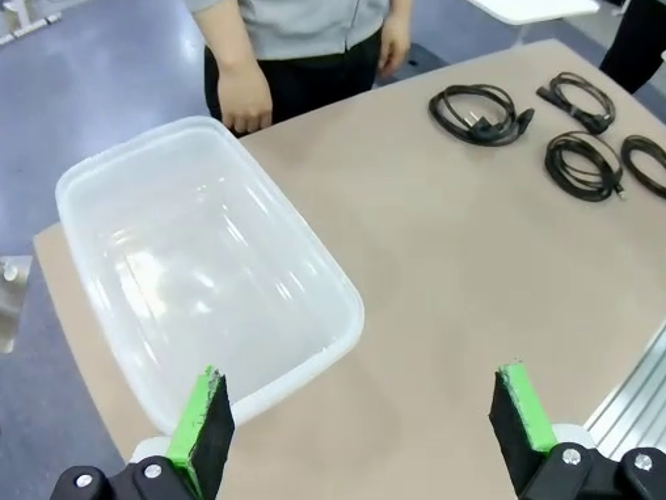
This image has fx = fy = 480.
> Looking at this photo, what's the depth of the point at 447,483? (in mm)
Maybe 438 millimetres.
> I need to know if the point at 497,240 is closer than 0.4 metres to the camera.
no
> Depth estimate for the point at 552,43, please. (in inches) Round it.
39 inches, roughly.
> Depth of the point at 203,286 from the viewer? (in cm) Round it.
Depth: 53 centimetres.
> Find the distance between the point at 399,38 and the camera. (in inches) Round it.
Approximately 33 inches.
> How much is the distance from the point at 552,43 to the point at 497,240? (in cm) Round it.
~69 centimetres
